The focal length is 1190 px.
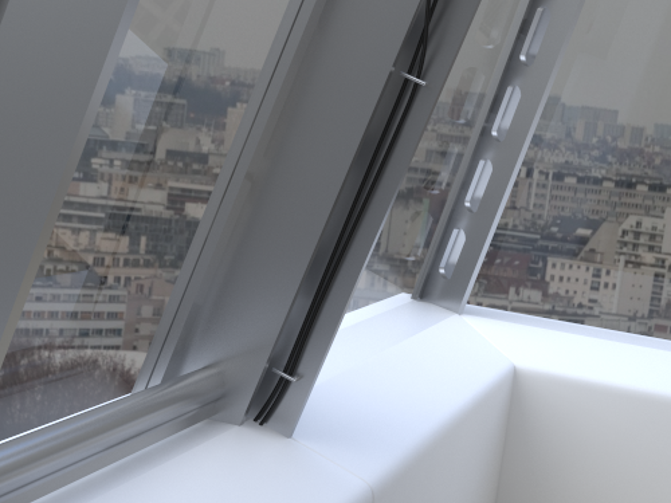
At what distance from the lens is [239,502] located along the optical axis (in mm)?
2295

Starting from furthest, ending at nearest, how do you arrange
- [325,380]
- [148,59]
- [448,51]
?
[325,380], [448,51], [148,59]

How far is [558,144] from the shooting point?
176 inches

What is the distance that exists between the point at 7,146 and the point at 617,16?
3303 mm

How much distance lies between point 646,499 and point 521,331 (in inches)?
30.5

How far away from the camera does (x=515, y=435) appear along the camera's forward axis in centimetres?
427

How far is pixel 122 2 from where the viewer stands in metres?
1.25

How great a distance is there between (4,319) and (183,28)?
87cm

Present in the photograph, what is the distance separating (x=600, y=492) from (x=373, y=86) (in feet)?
7.36

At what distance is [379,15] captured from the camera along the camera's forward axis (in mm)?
2473

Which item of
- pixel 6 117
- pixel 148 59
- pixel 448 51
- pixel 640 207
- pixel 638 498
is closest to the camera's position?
pixel 6 117

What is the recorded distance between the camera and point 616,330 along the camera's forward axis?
464cm

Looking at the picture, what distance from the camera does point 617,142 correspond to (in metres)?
4.38

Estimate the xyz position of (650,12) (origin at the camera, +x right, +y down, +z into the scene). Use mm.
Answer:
(1115, -846, 4178)

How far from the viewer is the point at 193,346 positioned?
2.66 meters

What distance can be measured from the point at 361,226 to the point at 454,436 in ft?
3.38

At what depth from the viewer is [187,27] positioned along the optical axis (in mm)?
2066

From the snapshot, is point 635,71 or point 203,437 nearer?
point 203,437

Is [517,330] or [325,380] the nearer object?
[325,380]

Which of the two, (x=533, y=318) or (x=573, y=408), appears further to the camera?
(x=533, y=318)

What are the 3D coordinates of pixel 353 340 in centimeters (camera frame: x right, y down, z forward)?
(6, 28, 381)

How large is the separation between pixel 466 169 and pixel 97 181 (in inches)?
105

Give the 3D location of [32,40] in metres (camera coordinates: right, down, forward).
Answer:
(-0.32, -0.23, 1.29)
